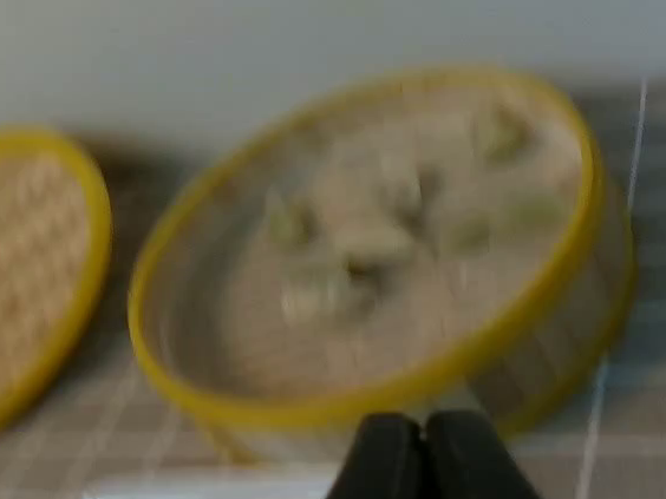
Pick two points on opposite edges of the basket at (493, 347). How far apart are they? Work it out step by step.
True span ≈ 26.9 cm
Edge pixels: (130, 297), (629, 231)
Span in pixels = √((629 − 130)² + (297 − 231)²) = 503 px
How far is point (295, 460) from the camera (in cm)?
49.5
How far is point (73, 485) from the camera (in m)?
0.592
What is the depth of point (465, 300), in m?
0.527
